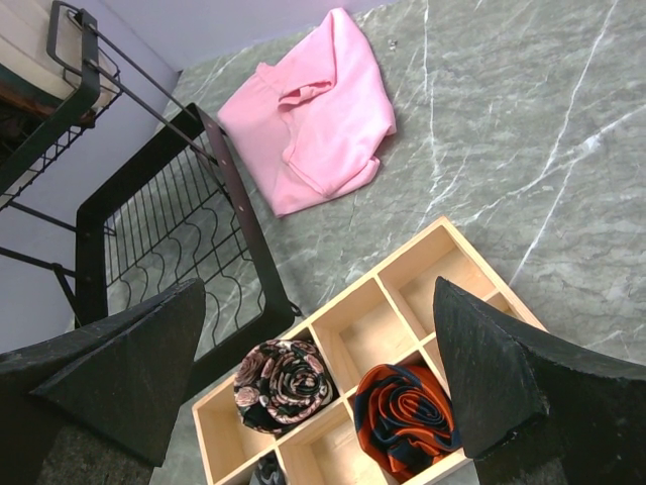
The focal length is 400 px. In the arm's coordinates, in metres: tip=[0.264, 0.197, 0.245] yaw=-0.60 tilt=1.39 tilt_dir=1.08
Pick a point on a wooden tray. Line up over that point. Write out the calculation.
Wooden tray: pixel (380, 322)
Spot straight below the gripper: (471, 377)
Error right in the image ≈ -0.077 m
Error up in the image ≈ 0.055 m
Image right, in the arm's axes = (cos(yaw), sin(yaw)) = (cos(-0.60), sin(-0.60)) = (0.825, -0.565)
Image up, in the arm's axes = (-sin(yaw), cos(yaw)) = (0.565, 0.825)
Move = error right × image right + error up × image up = -0.077 × (0.825, -0.565) + 0.055 × (0.565, 0.825) = (-0.032, 0.089) m
Target = tip + move = (0.264, 0.197) + (-0.032, 0.089) = (0.232, 0.286) m
Length of the move = √((-0.032)² + 0.089²) = 0.095 m
Lined up to begin with (within 0.02 m)? 0.095 ≥ 0.02, so no
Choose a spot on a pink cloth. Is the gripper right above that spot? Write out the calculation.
Pink cloth: pixel (306, 123)
Spot straight below the gripper: (471, 377)
Error right in the image ≈ -0.155 m
Error up in the image ≈ 0.327 m
Image right, in the arm's axes = (cos(yaw), sin(yaw)) = (cos(-0.60), sin(-0.60)) = (0.825, -0.565)
Image up, in the arm's axes = (-sin(yaw), cos(yaw)) = (0.565, 0.825)
Move = error right × image right + error up × image up = -0.155 × (0.825, -0.565) + 0.327 × (0.565, 0.825) = (0.057, 0.357) m
Target = tip + move = (0.264, 0.197) + (0.057, 0.357) = (0.321, 0.554) m
Length of the move = √(0.057² + 0.357²) = 0.362 m
Lined up (within 0.02 m)? 0.362 ≥ 0.02, so no
